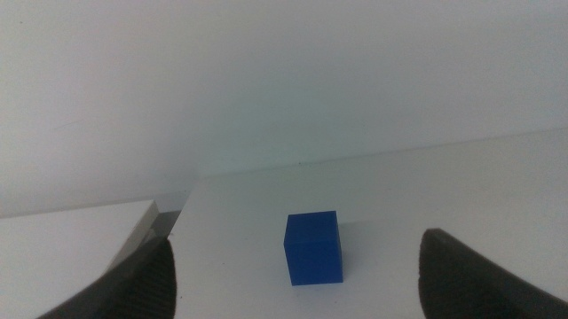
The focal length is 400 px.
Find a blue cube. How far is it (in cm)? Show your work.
Location: (312, 248)
Opposite edges: (309, 212), (315, 284)
Span in pixels = sqrt((315 - 309)^2 + (284 - 212)^2) = 72 px
Physical span ≈ 7.0 cm
Depth = focal length * physical span / span in pixels = 400 * 7.0 / 72 = 38.9 cm
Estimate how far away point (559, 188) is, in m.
0.467
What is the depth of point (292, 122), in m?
0.619
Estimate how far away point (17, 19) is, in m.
0.567
